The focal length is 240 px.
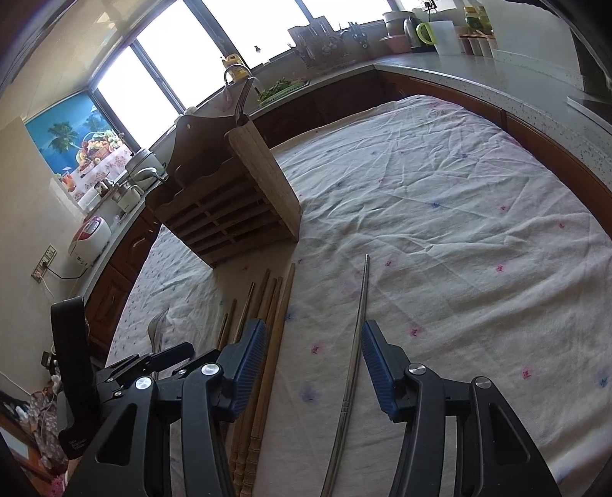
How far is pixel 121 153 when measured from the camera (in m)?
1.635

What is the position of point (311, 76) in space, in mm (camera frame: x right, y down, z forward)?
(29, -1128, 1246)

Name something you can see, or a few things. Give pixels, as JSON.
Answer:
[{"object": "lone steel chopstick", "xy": [360, 322]}]

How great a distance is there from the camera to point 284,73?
130.6 centimetres

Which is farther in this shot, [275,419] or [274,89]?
[274,89]

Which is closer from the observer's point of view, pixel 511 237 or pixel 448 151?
pixel 511 237

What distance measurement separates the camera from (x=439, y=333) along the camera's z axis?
0.425 feet

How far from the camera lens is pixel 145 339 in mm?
286

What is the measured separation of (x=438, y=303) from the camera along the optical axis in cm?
14.3

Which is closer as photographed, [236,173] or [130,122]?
[236,173]

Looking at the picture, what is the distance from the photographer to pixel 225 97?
1.421m

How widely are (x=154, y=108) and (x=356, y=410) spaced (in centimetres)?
249.2

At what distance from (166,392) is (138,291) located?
47.4cm

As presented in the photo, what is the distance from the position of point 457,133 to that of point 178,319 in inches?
18.43

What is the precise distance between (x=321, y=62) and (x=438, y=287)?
1563 mm

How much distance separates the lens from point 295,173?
1.269 feet

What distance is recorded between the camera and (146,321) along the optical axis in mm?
317

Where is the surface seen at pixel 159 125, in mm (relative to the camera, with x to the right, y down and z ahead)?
(-1387, -1193, 1705)
